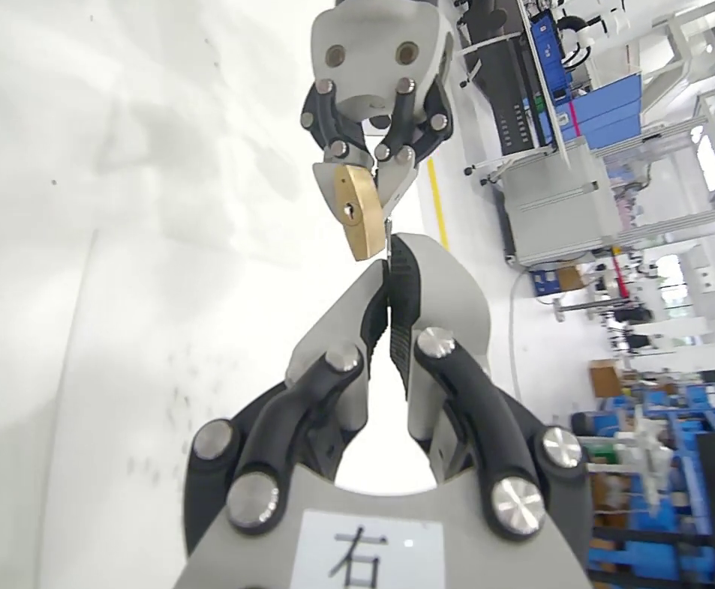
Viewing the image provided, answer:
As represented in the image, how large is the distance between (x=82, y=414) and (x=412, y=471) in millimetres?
349

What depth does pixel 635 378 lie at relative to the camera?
5.963 metres

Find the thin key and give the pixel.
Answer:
(389, 226)

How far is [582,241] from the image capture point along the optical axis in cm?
295.5

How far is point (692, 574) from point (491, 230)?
8.635 ft

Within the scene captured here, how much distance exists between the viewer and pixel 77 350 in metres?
0.219

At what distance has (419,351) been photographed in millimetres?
88

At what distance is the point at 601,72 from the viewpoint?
5.620 m

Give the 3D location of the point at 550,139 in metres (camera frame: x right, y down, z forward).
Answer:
(1.613, -1.287, 2.749)

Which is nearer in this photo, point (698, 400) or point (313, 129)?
point (313, 129)

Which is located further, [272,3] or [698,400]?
[698,400]

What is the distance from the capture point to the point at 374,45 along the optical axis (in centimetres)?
16.4

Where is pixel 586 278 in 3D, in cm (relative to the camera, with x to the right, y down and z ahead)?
(253.1, -17.6, 377.6)

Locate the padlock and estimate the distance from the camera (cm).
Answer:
[356,214], 17.2 cm

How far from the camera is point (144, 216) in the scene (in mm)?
259

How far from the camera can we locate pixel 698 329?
5.338 metres

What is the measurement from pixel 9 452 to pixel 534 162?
376.4 cm

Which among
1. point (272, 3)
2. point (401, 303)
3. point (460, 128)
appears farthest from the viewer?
point (460, 128)

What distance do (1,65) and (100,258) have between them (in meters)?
0.139
